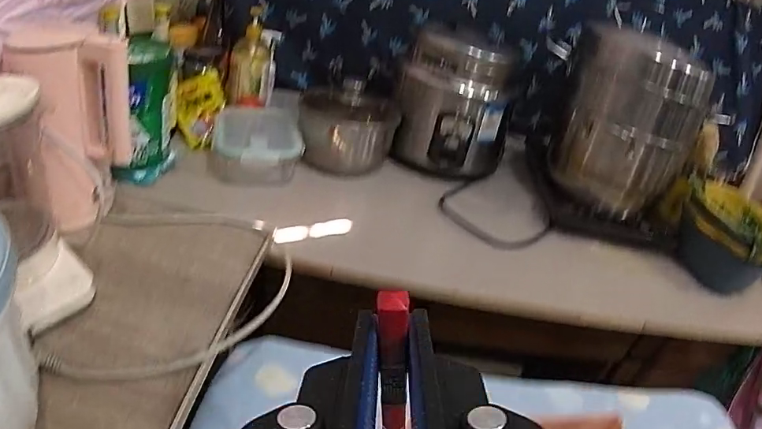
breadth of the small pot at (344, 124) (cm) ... 16.7
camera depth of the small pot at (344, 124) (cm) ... 80.3
